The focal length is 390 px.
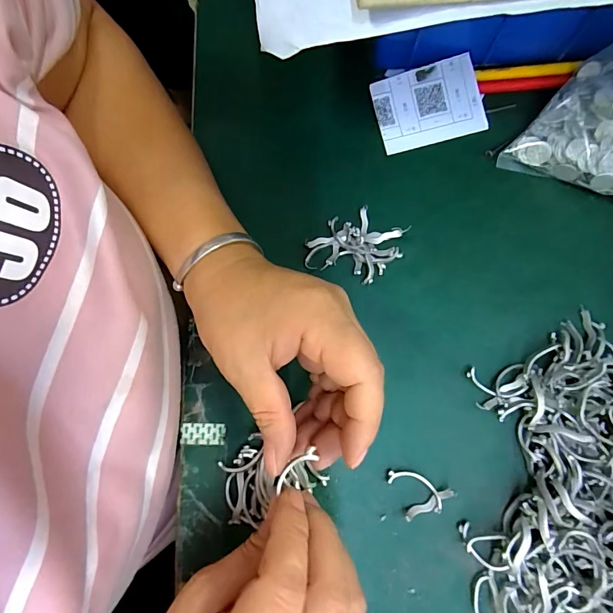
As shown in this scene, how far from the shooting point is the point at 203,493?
243 mm

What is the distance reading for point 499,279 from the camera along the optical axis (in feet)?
0.87

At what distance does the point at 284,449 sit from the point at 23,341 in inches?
4.58

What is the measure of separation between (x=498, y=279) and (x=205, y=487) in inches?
9.19

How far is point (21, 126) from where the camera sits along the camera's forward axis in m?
0.14

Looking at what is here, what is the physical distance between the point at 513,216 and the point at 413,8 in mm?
150

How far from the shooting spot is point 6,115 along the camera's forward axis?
13.9 cm

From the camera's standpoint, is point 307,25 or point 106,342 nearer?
point 106,342

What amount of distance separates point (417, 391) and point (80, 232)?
206 mm

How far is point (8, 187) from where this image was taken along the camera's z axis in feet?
0.45

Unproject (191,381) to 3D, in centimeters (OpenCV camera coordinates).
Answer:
(-7.4, 4.8, 25.4)

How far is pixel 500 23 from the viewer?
24.4 centimetres

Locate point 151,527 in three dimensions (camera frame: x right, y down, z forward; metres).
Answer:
(-0.084, 0.120, 0.219)

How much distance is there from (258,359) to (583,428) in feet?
0.65

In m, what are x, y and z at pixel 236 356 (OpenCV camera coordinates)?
(-0.033, 0.023, 0.183)

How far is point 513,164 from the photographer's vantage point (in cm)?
27.0

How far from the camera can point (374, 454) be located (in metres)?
0.25

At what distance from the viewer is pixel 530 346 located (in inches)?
9.91

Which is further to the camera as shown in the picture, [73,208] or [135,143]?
[135,143]

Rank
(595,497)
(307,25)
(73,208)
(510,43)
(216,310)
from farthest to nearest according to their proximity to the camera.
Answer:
1. (510,43)
2. (595,497)
3. (307,25)
4. (216,310)
5. (73,208)

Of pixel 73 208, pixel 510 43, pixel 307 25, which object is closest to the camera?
pixel 73 208

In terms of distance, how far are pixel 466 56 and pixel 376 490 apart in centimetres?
30.0

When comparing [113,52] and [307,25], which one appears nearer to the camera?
[307,25]
